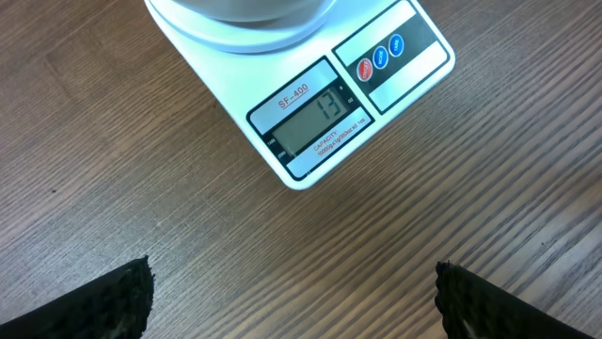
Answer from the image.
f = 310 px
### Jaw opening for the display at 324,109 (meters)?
0.021 meters

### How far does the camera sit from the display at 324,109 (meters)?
0.202 meters

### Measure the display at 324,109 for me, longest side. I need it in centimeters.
5.0 centimeters

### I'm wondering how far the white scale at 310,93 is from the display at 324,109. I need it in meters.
0.014 meters

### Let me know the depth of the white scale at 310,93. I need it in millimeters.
201 millimeters

